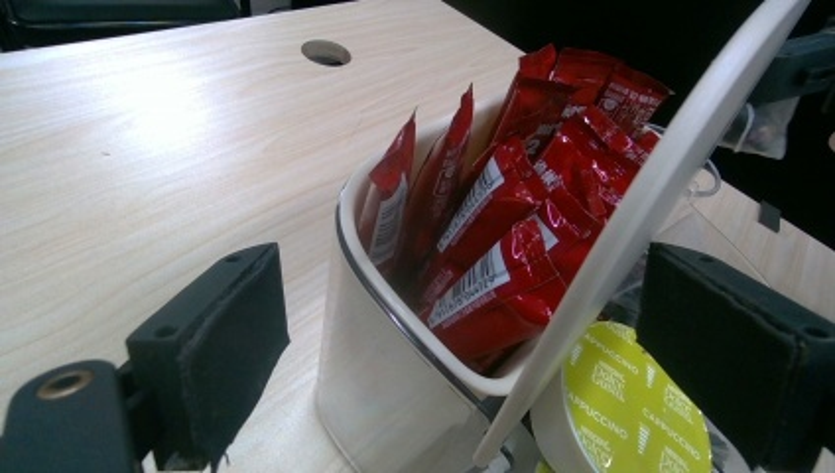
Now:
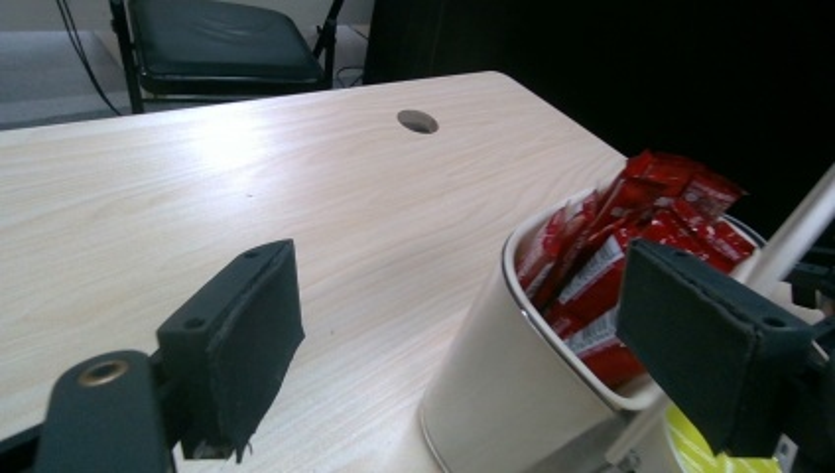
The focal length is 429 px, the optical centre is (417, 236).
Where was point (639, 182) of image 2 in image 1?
[537, 85]
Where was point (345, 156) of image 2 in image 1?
[235, 98]
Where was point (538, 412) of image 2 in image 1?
[405, 396]
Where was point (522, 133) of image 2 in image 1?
[451, 58]
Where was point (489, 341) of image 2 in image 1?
[343, 311]
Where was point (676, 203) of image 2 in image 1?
[587, 112]
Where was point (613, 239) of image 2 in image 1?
[493, 160]
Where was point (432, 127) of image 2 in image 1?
[344, 58]
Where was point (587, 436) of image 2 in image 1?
[457, 426]
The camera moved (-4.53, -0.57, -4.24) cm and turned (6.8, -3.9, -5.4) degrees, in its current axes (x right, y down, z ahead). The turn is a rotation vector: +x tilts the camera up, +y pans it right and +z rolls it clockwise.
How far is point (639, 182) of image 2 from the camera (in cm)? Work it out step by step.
Match in image 1: (537, 85)
Lens distortion: small
Without the rotation = (537, 85) rotated by (-6.8, 3.9, 5.4) degrees = (576, 150)
Parallax in x = 576 - 639 = -63 px
Pixels from centre = 576 - 417 = 159 px
Depth = (focal length · move right - pixels from centre · move ahead) / parallax = (429 · (-4.53) - 159 · (-4.24)) / (-63) = (-1943.37 - (-674.16)) / (-63) = -1269.21 / (-63) = 20.1 cm
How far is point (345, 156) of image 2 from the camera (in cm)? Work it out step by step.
Match in image 1: (235, 98)
Lens distortion: small
Without the rotation = (235, 98) rotated by (-6.8, 3.9, 5.4) degrees = (284, 141)
Parallax in x = 284 - 345 = -61 px
Pixels from centre = 284 - 417 = -133 px
Depth = (focal length · move right - pixels from centre · move ahead) / parallax = (429 · (-4.53) - (-133) · (-4.24)) / (-61) = (-1943.37 - 563.92) / (-61) = -2507.29 / (-61) = 41.1 cm
